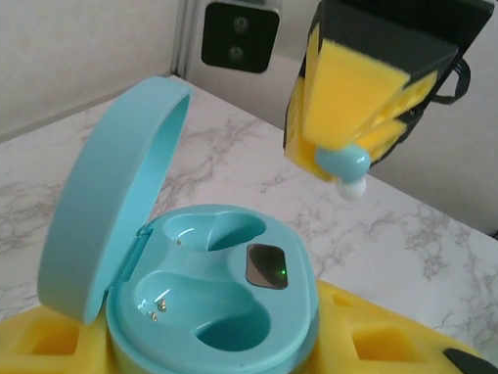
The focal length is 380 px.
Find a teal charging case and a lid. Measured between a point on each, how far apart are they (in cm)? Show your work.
Teal charging case: at (204, 290), depth ≈ 7.3 cm
Lid: at (111, 190), depth ≈ 6.0 cm
Offset across the image ≈ 2.4 cm
Depth offset = 7.3 - 6.0 = 1.3 cm
Distance = √(offset across the image² + depth offset²) = √(2.4² + 1.3²) = 2.7 cm
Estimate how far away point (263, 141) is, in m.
0.717
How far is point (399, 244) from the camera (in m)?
0.570
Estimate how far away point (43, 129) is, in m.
0.615
